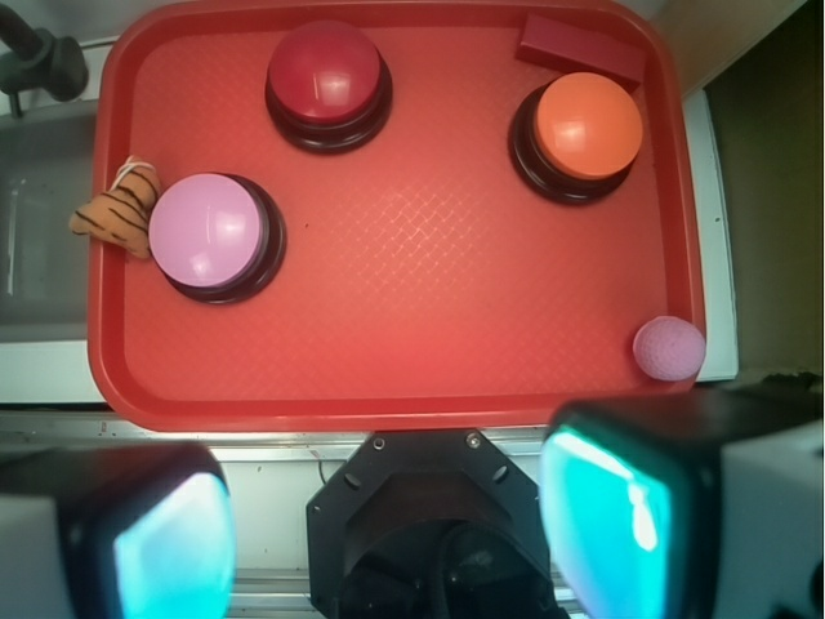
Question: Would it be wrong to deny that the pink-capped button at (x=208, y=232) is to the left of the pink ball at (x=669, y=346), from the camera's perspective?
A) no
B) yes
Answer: B) yes

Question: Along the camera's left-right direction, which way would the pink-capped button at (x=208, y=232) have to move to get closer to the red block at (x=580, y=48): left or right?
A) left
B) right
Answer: B) right

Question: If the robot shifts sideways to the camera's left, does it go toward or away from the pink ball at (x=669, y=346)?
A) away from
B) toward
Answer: A) away from

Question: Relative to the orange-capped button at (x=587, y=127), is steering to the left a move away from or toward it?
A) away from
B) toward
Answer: A) away from

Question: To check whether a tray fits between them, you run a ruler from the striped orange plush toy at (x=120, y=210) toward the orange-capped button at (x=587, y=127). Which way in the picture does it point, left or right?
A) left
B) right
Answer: B) right

